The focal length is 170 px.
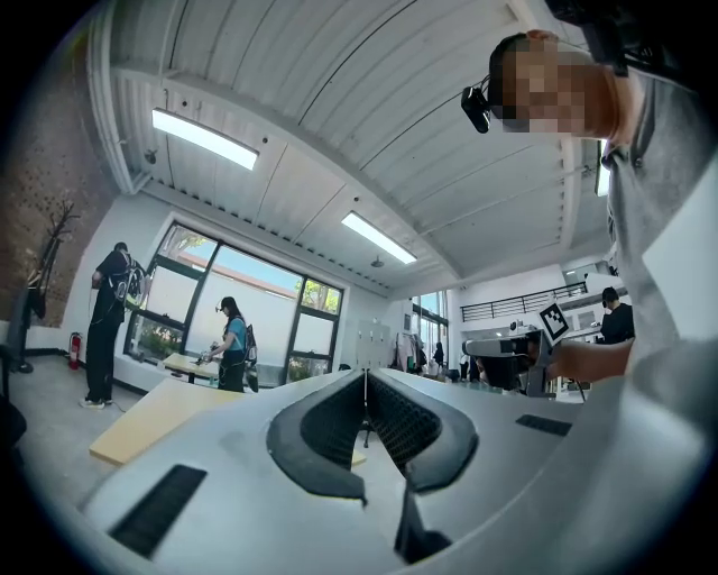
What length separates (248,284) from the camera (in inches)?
105.28

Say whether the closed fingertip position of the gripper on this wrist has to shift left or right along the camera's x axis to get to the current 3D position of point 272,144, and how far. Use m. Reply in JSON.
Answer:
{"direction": "left", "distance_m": 0.885}

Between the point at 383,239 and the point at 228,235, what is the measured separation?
241.5 cm

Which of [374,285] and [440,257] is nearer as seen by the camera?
[440,257]

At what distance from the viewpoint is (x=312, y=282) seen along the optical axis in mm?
3496

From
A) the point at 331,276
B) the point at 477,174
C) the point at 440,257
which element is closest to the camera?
the point at 477,174

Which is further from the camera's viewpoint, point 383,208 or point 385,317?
point 385,317

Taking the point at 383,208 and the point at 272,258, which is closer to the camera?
the point at 383,208

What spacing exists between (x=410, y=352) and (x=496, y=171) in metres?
3.86

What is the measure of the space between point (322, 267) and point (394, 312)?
238.3 cm

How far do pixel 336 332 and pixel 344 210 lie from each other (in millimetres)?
2483

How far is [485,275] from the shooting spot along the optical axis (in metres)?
2.67

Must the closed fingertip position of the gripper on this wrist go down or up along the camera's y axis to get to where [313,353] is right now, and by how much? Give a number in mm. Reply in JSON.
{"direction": "down", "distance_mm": 1246}

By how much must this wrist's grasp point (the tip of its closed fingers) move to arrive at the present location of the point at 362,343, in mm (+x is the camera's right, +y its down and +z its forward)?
(15, 988, 2949)

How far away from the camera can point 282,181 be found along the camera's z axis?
1688 mm

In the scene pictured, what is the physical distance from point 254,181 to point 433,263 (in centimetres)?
308.8

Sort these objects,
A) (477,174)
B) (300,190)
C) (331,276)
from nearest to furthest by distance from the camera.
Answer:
(477,174), (300,190), (331,276)

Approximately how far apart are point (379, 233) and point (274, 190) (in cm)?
142.9

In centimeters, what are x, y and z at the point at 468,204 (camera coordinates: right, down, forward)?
(125.5, -97.0, 169.0)

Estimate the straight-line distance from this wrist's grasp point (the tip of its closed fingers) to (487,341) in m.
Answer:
0.23

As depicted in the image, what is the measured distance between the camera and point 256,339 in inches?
101.93

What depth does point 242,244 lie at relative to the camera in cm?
246.7

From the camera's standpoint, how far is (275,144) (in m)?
1.26

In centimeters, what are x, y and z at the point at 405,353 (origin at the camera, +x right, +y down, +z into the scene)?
(107.0, 161.5, 391.5)

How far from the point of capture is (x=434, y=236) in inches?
91.21

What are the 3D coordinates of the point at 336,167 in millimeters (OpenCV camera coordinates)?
(-230, -1069, 1326)

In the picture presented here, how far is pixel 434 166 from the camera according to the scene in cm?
136.4
